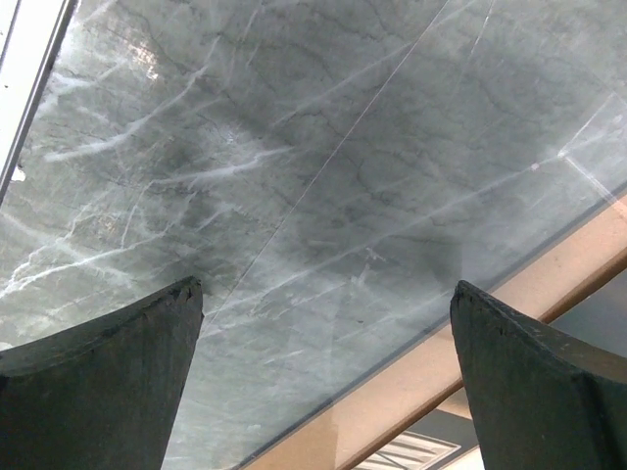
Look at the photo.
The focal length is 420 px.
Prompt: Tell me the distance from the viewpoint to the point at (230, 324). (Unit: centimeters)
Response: 16.7 centimeters from the camera.

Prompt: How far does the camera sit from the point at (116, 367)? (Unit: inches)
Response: 3.8 inches or so.

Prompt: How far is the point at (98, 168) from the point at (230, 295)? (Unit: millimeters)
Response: About 61 millimeters.

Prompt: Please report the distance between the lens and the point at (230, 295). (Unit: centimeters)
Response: It's about 15.8 centimeters away.

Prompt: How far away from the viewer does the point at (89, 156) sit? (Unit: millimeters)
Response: That's 126 millimeters.

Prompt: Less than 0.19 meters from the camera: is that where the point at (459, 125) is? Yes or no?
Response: yes

